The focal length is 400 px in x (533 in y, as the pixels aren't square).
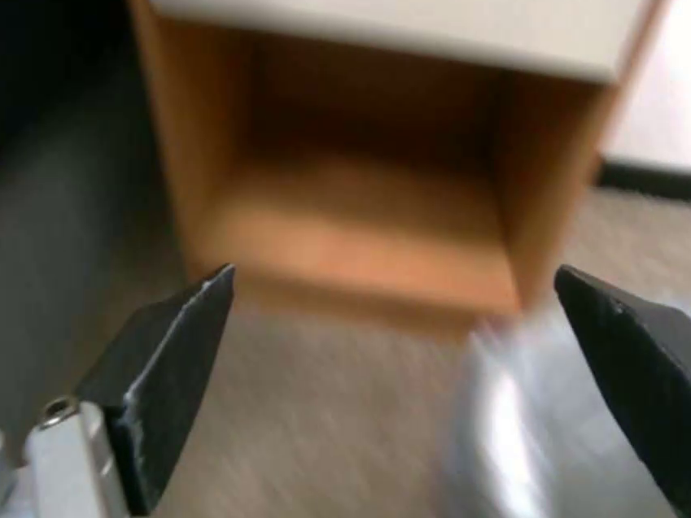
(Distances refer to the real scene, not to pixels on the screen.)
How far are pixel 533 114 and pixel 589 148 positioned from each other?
13.4 centimetres

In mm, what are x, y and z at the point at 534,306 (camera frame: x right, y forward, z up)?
(204, 420, -38)

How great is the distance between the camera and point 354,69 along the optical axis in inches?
23.78

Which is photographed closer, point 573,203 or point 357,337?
point 573,203

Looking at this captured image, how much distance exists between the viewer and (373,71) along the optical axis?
600mm

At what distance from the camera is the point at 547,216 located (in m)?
0.391

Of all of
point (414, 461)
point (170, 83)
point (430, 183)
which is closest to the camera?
point (170, 83)

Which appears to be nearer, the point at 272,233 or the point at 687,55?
the point at 272,233

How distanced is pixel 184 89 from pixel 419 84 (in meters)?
0.354

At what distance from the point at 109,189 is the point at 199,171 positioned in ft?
0.478

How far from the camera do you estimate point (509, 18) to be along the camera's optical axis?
274mm

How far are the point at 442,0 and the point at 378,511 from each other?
13.31 inches

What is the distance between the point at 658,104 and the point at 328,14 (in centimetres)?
61.9

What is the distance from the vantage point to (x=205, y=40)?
413 mm

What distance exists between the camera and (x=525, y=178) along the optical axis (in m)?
0.454

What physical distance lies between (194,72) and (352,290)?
233mm

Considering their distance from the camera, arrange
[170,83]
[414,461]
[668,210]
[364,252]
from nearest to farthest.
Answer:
[170,83], [414,461], [364,252], [668,210]

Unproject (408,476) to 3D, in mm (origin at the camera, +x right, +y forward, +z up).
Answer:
(65, 399, -167)

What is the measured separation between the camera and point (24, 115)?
1.050ft

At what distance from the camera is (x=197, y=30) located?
0.392 m

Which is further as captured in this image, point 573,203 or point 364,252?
point 364,252

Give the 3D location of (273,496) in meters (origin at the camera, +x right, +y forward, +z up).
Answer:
(-0.069, 0.382, -0.173)

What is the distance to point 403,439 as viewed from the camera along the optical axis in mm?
419
